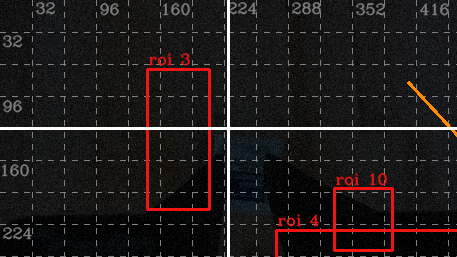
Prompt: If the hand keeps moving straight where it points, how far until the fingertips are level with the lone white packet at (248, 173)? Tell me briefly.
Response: Around 3.6 cm to go.

